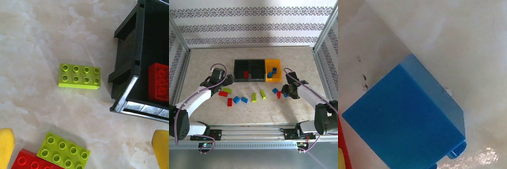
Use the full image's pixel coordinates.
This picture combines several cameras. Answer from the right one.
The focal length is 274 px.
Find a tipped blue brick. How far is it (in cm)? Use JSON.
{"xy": [405, 129], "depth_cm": 10.5}
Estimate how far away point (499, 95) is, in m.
0.131
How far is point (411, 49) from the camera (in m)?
0.132
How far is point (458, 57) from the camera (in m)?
0.130
